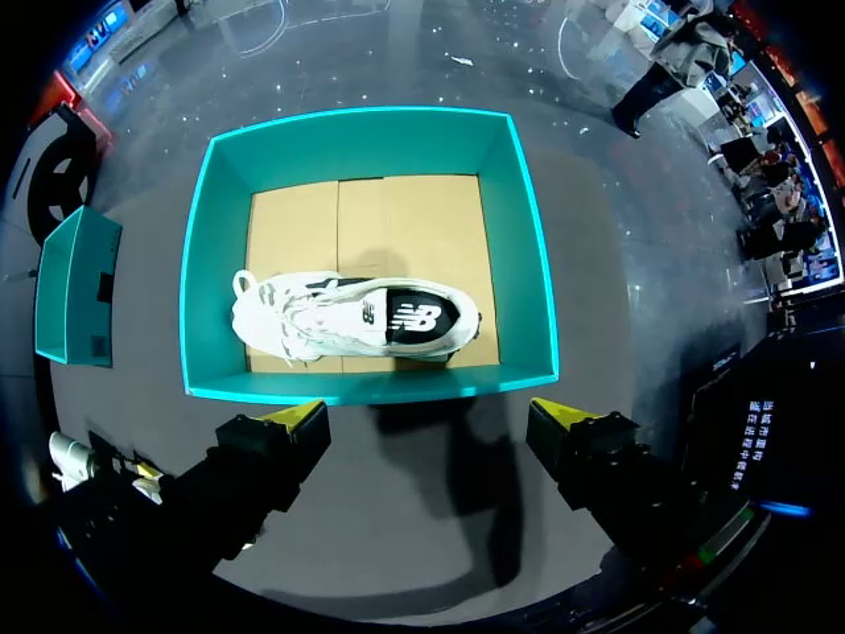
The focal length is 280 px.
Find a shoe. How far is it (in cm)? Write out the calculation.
Position in the image: (321, 313)
Edges: (356, 279), (356, 355)
Span in the image = 355 - 279 = 76 px
Physical span ~ 7.4 cm
Depth = focal length * physical span / span in the image = 280 * 7.4 / 76 = 27.3 cm
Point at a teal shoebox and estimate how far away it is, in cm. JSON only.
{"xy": [365, 141], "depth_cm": 29.7}
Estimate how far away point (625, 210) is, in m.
1.356
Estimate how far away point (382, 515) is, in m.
0.326
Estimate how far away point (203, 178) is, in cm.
21.9
